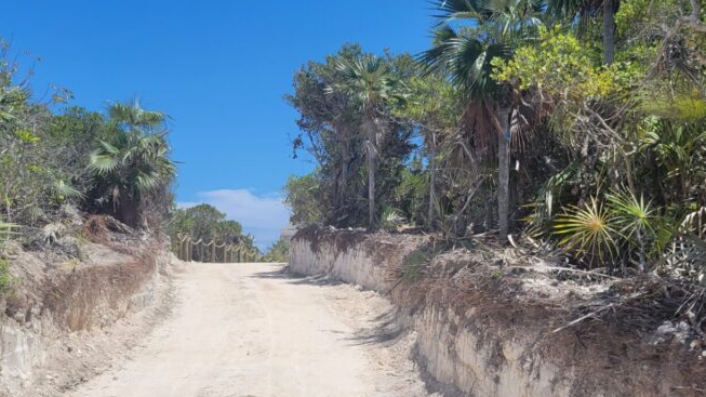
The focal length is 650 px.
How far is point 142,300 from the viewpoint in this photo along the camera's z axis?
1648 cm

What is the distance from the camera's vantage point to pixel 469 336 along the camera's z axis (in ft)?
29.2

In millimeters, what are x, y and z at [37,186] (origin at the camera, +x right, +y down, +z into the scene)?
(-5820, -220, 11559)

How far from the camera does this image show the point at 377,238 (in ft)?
68.8

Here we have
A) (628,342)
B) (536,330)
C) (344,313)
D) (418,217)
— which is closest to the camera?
(628,342)

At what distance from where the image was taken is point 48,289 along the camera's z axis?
33.5 ft

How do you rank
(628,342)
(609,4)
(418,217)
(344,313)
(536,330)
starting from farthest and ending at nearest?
(418,217), (344,313), (609,4), (536,330), (628,342)

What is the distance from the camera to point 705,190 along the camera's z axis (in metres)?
7.08

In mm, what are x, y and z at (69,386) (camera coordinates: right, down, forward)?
(-4442, 2955, 9862)

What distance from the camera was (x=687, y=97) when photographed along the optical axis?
6.99 meters

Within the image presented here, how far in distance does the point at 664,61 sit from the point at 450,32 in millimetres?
7777

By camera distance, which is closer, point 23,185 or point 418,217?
point 23,185

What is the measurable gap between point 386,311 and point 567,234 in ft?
23.9

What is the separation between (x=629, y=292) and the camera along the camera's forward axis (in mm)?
6328

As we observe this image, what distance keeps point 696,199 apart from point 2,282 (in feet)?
27.9

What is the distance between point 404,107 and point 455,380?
15.7 metres

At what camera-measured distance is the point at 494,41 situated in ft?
43.4

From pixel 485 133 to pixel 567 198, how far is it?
2.84 m

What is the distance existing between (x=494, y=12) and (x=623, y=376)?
31.6ft

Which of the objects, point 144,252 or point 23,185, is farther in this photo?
point 144,252

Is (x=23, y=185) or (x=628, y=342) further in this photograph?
(x=23, y=185)

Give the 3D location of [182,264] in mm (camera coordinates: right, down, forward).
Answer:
(-8241, 3182, 30840)

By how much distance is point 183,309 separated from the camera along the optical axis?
700 inches
